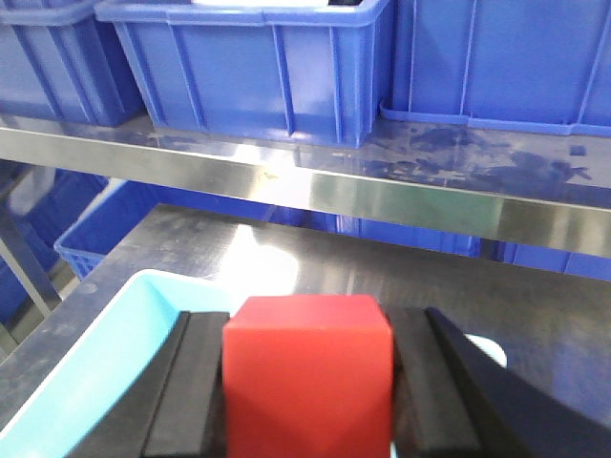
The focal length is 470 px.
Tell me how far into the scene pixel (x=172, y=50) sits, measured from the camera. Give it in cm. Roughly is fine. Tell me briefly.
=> The z-distance from the camera to pixel (x=172, y=50) is 59 centimeters.
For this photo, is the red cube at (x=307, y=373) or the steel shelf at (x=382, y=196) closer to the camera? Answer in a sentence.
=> Between the red cube at (x=307, y=373) and the steel shelf at (x=382, y=196), the lens is nearest to the red cube.
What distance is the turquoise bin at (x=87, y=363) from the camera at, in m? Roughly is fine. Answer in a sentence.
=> The z-distance from the camera to the turquoise bin at (x=87, y=363) is 0.38 meters.
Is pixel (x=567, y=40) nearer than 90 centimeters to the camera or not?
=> yes
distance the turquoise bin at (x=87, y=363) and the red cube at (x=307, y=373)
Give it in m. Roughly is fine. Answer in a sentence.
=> The Euclidean distance from the turquoise bin at (x=87, y=363) to the red cube at (x=307, y=373) measures 0.35 meters.
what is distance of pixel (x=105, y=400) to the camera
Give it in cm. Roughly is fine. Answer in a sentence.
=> Seen from the camera, pixel (x=105, y=400) lies at a depth of 40 centimeters.
